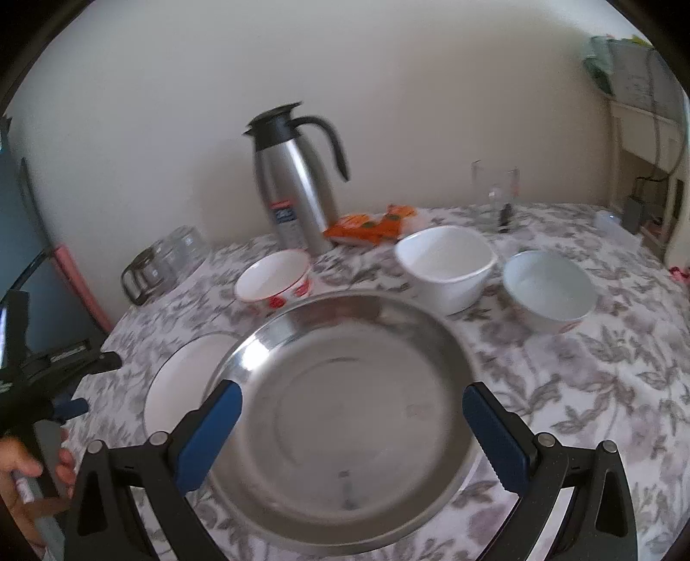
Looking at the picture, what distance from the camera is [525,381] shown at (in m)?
0.203

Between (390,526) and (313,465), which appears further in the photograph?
(313,465)

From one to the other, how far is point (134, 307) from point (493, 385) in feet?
2.649

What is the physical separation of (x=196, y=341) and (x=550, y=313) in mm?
461

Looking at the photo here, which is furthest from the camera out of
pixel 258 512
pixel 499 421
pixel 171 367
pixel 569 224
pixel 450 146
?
pixel 450 146

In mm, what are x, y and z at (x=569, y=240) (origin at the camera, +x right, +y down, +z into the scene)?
(377, -109, 328)

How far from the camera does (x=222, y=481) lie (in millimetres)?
148

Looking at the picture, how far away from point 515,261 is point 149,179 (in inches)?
35.04

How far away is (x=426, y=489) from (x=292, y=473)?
106 mm

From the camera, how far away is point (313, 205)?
1.366 ft

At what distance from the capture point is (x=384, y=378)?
0.733 ft

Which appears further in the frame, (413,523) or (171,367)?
(171,367)

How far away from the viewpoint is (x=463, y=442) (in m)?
0.144

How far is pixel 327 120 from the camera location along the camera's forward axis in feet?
1.466

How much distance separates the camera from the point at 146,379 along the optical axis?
330 mm

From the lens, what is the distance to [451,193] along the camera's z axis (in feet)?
1.677

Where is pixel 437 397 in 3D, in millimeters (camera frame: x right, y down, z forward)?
(71, 76, 199)

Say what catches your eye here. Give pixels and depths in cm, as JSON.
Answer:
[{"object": "orange packet", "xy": [370, 225], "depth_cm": 43.5}, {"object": "steel thermos jug", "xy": [293, 186], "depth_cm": 39.1}, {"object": "white bowl", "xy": [448, 268], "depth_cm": 34.4}, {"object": "red-patterned bowl", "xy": [276, 281], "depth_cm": 40.6}, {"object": "white plate", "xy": [181, 380], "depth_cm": 30.7}, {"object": "pale bowl", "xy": [547, 289], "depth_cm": 25.3}]
